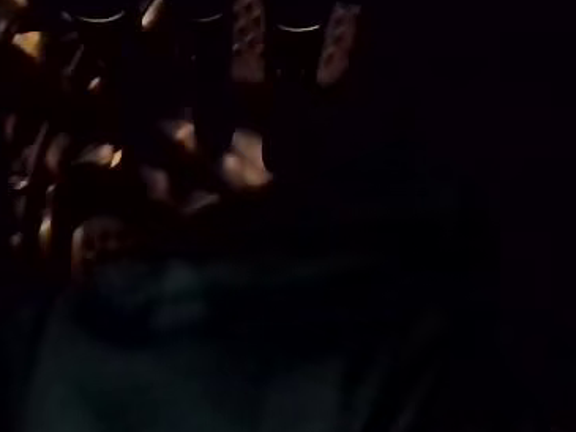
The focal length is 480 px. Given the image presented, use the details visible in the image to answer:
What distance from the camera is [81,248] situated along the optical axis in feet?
0.261

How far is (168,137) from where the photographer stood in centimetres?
8.1

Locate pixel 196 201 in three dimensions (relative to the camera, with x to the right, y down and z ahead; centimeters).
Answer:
(-1.5, -0.2, 7.7)

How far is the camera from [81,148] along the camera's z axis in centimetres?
8.4

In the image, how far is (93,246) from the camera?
0.080m

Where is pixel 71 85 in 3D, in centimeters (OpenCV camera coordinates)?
(-3.8, -2.3, 8.5)

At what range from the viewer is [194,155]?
7.9 cm

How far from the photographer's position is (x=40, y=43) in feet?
0.281

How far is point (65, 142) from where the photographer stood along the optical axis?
0.084 meters

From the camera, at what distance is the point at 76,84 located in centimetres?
8.5

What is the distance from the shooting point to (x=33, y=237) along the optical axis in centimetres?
8.0

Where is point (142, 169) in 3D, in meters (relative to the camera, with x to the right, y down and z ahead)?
(-0.024, -0.008, 0.081)
